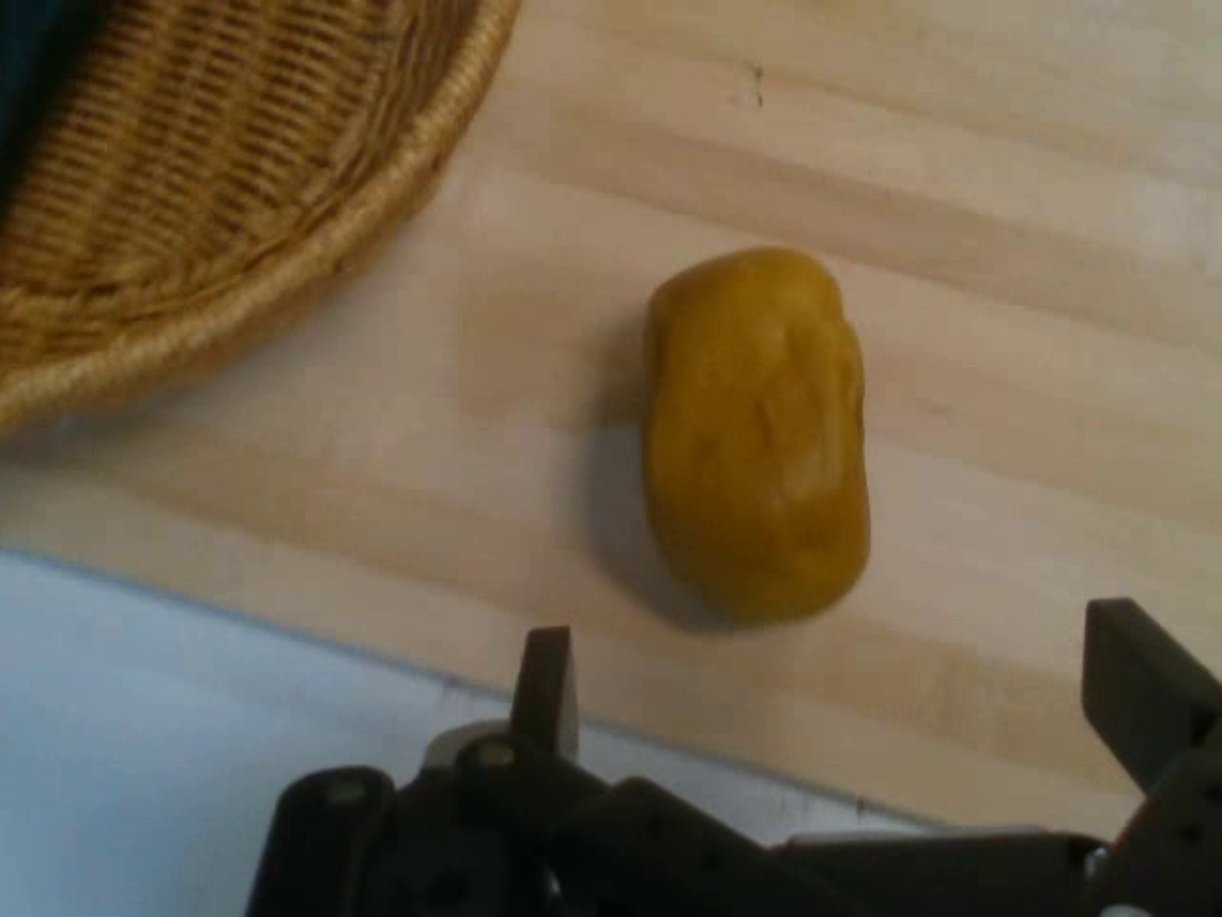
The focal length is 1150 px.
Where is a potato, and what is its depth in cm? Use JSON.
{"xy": [757, 436], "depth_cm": 24.7}
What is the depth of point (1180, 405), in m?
0.301
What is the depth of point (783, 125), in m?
0.317
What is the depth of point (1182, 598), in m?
0.290
